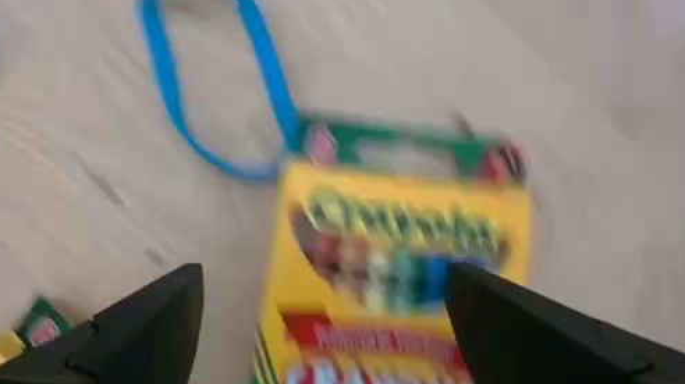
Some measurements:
[request] In this image, how far are the gripper's fingertips from the yellow-and-green crayon box @ (410, 327)? No need to be exact. Reply in plain English.
[reply] The yellow-and-green crayon box @ (410, 327) is located 36 mm from the end effector's fingertips.
